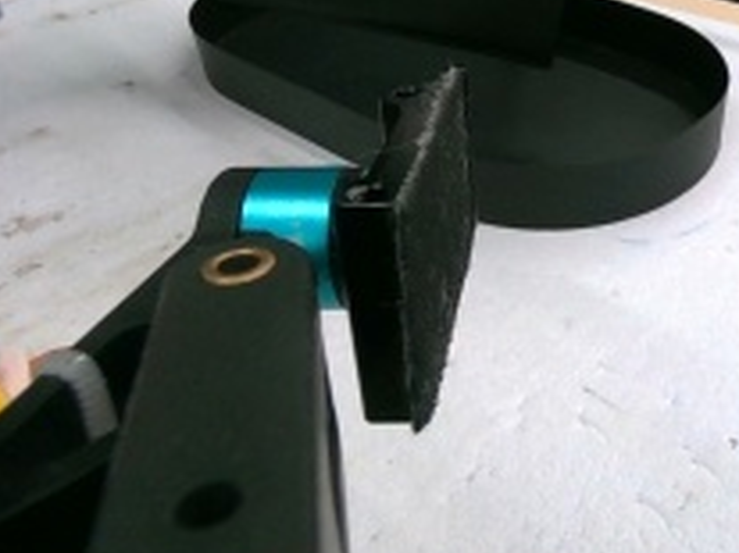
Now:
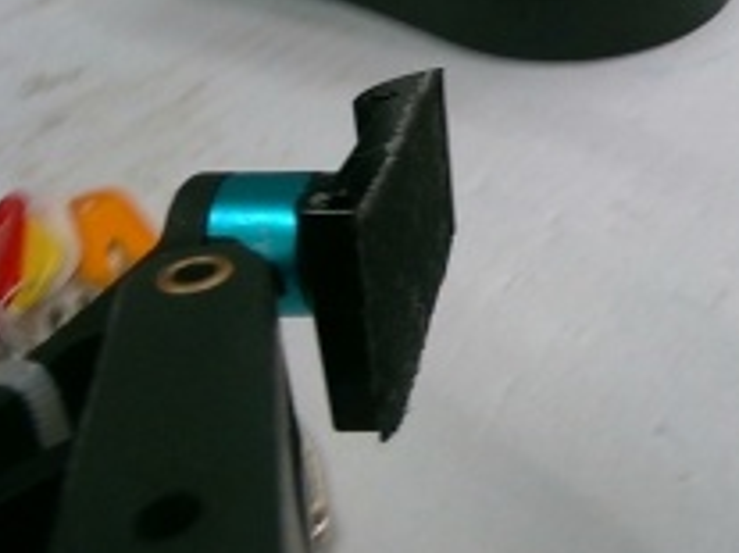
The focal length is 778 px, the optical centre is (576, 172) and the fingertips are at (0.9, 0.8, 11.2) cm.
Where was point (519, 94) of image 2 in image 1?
[499, 259]
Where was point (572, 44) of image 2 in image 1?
[553, 208]
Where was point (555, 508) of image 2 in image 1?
out of view
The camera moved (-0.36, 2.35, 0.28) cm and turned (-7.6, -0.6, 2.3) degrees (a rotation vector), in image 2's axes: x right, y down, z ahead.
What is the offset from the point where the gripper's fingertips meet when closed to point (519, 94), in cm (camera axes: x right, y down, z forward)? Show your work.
In image 1: (499, 259)
Lens distortion: small
Without the rotation = (499, 259) rotated by (7.6, 0.6, -2.3) degrees = (509, 158)
Shift in y = 158 - 94 = 64 px
Pixels from centre = 158 - 172 = -14 px
Depth = (focal length · move down - pixels from centre · move ahead) / shift = (778 · 2.35 - (-14) · 0.28) / 64 = (1828.3 - (-3.92)) / 64 = 1832.22 / 64 = 28.6 cm
Right of the camera = (x - centre x) · depth / focal length = (519 - 576) · 28.6 / 778 = -2.1 cm
Down from the camera = (y - centre y) · depth / focal length = (94 - 172) · 28.6 / 778 = -2.9 cm
From the fingertips = (right, down, depth) - fingertips = (-2.1, -2.9, 28.6) - (0.9, 0.8, 11.2) = (-3.0, -3.7, 17.4) cm
Between the fingers? no
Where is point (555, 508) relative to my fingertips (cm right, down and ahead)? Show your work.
In image 1: out of view, so can't triangulate
Estimated depth ≈ 16.8 cm
Right of the camera = (x - centre x) · depth / focal length = (555 - 576) · 16.8 / 778 = -0.5 cm
Down from the camera = (y - centre y) · depth / focal length = (508 - 172) · 16.8 / 778 = 7.3 cm
From the fingertips = (right, down, depth) - fingertips = (-0.5, 7.3, 16.8) - (0.9, 0.8, 11.2) = (-1.4, 6.5, 5.6) cm
Between the fingers? no
